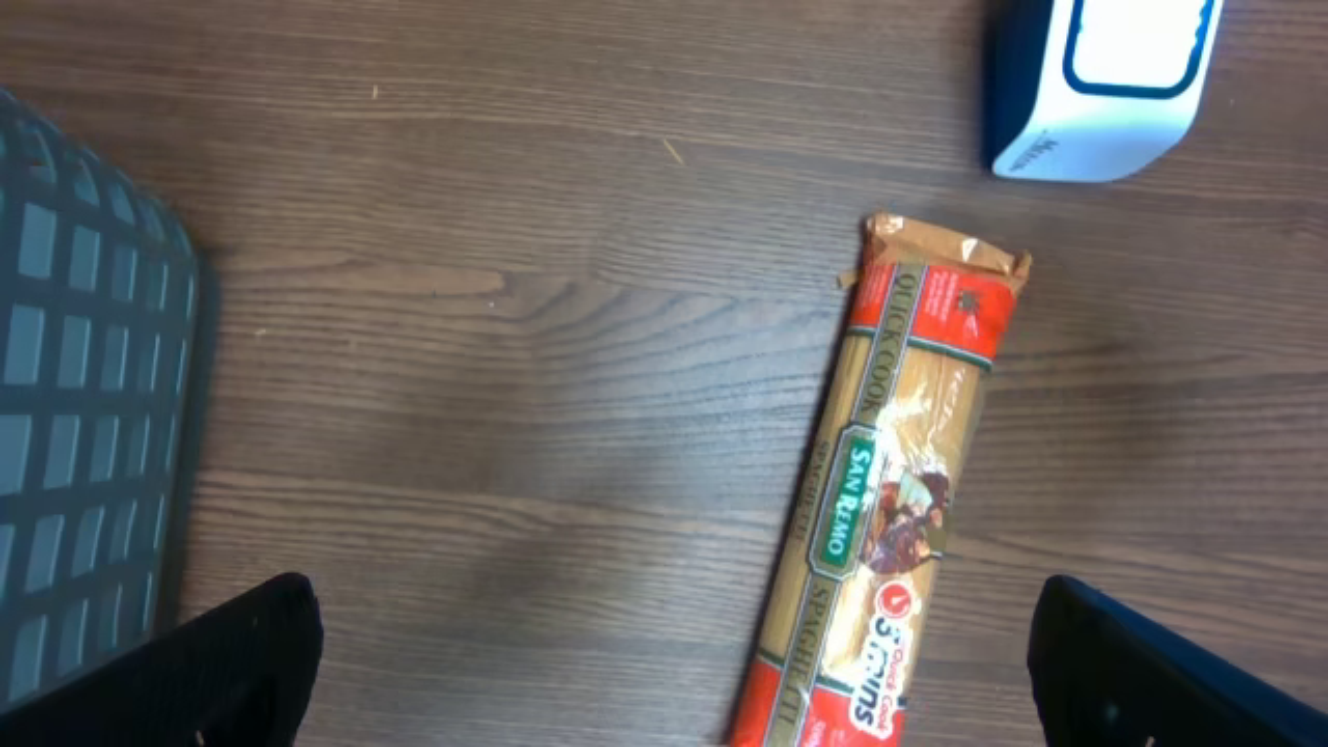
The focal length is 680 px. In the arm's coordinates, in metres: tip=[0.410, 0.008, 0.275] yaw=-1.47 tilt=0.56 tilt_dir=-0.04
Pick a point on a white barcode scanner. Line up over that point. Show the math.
White barcode scanner: at (1094, 61)
Spot straight below the gripper: (620, 486)
Gap right in the picture: about 0.239 m
Gap up in the picture: about 0.224 m
Picture right, in the arm's axes = (cos(yaw), sin(yaw)) = (cos(-1.47), sin(-1.47)) = (0.101, -0.995)
Picture up, in the arm's axes = (-sin(yaw), cos(yaw)) = (0.995, 0.101)
Move = gap right * picture right + gap up * picture up = 0.239 * (0.101, -0.995) + 0.224 * (0.995, 0.101) = (0.247, -0.215) m
Goal = tip + move = (0.410, 0.008) + (0.247, -0.215) = (0.657, -0.207) m
Length of the move = sqrt(0.247^2 + (-0.215)^2) = 0.327 m
Lined up before the move (within 0.02 m)? 0.327 >= 0.02, so no
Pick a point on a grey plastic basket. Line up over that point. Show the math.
Grey plastic basket: at (98, 262)
Spot straight below the gripper: (620, 486)
Gap right in the picture: about -0.212 m
Gap up in the picture: about 0.094 m
Picture right, in the arm's axes = (cos(yaw), sin(yaw)) = (cos(-1.47), sin(-1.47)) = (0.101, -0.995)
Picture up, in the arm's axes = (-sin(yaw), cos(yaw)) = (0.995, 0.101)
Move = gap right * picture right + gap up * picture up = -0.212 * (0.101, -0.995) + 0.094 * (0.995, 0.101) = (0.072, 0.220) m
Goal = tip + move = (0.410, 0.008) + (0.072, 0.220) = (0.482, 0.228) m
Length of the move = sqrt(0.072^2 + 0.220^2) = 0.231 m
Lined up before the move (within 0.02 m)? 0.231 >= 0.02, so no
